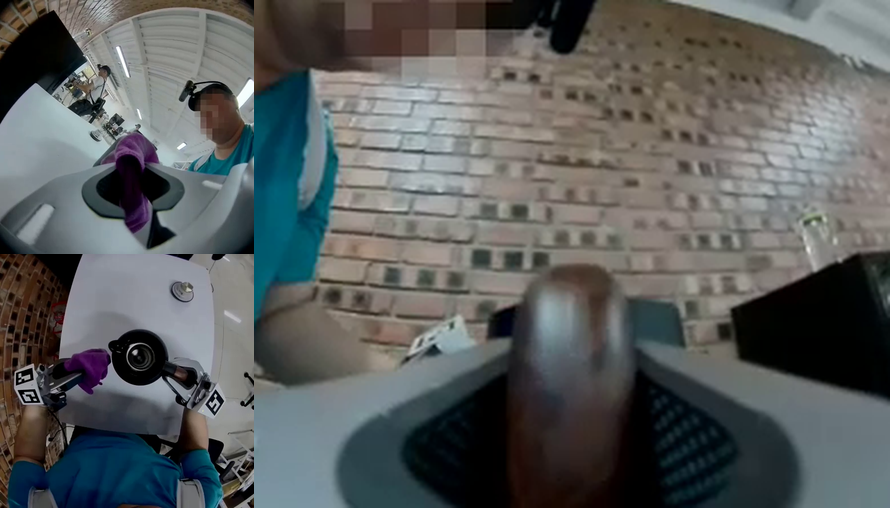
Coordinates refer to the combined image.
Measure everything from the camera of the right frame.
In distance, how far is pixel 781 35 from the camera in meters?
1.429

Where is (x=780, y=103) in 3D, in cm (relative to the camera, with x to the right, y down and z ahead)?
(87.6, -59.5, 119.4)

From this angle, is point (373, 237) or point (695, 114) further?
point (695, 114)

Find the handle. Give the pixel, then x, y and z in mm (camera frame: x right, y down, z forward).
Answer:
(570, 384), at (0, 34, 89)

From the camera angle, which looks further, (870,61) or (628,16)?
(870,61)

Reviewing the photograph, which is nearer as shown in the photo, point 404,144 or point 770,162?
point 404,144

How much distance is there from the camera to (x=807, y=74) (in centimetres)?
133.5

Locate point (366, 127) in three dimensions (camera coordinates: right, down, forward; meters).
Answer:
(-0.588, -0.334, 0.837)

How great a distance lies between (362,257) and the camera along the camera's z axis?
0.737 meters

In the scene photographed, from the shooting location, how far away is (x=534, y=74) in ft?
3.296

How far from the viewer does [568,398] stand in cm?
8.8

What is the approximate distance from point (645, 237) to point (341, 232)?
761 mm

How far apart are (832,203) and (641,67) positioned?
0.869 metres

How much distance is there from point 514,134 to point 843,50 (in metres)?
2.170

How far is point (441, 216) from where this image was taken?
80.3cm

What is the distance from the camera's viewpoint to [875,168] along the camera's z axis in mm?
1190

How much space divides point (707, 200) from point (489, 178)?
626 millimetres

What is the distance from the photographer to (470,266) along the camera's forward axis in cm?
78.1
